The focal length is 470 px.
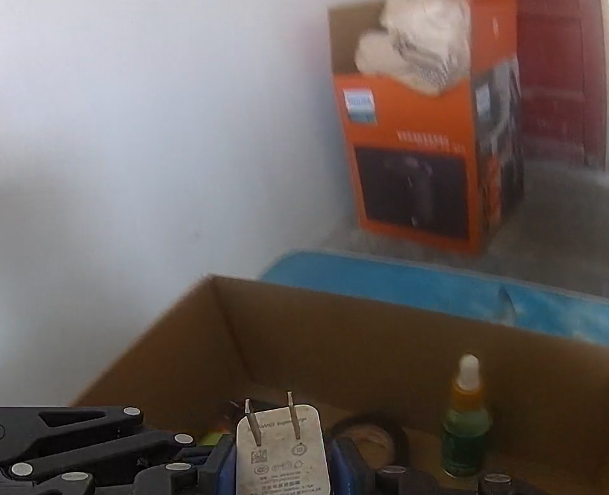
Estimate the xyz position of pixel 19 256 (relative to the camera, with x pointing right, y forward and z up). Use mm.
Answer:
(-509, 746, 3)

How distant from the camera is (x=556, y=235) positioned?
131.5 cm

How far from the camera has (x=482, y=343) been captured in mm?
246

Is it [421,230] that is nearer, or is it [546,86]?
[421,230]

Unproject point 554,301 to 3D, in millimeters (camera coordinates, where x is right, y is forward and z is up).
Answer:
(240, 411, -43)

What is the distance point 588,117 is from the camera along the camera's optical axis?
1.558 meters

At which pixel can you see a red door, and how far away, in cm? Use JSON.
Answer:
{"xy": [560, 53], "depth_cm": 149.9}

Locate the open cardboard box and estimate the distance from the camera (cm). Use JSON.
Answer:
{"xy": [512, 344], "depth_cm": 23.6}

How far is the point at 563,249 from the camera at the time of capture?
1.247 metres

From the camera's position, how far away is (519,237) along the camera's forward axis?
133.5 cm

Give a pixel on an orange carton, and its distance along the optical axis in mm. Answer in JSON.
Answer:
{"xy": [424, 153], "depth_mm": 1233}

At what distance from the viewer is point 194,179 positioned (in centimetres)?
107.2

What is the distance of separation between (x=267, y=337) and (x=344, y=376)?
64mm

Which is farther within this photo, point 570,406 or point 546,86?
point 546,86

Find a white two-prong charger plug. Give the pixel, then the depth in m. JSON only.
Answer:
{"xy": [283, 479], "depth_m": 0.118}

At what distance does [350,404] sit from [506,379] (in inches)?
4.96

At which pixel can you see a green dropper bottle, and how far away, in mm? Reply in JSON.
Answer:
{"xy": [465, 427], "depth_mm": 250}

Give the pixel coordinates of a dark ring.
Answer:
(369, 434)

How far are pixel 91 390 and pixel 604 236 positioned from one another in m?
1.455

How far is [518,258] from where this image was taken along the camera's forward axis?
1252 mm

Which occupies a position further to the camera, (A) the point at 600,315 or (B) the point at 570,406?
(A) the point at 600,315

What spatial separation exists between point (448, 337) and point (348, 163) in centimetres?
134.0

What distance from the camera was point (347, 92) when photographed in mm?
1292
